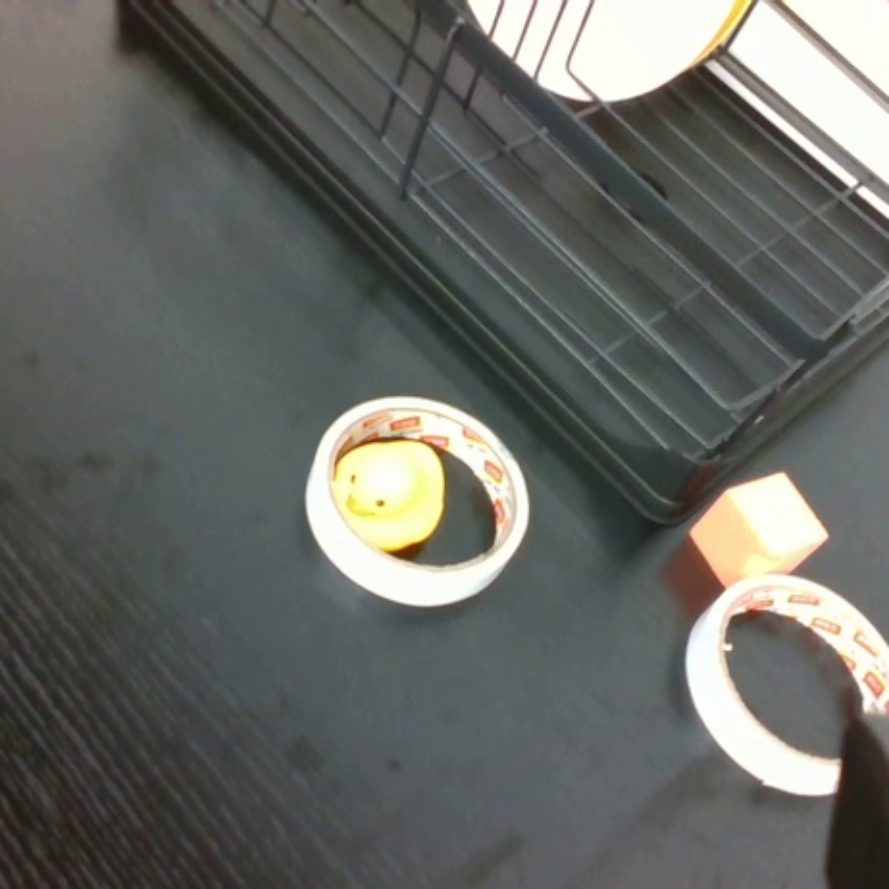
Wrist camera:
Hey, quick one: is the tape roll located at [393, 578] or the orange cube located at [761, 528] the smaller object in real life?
orange cube
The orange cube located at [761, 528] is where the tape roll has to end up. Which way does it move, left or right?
right
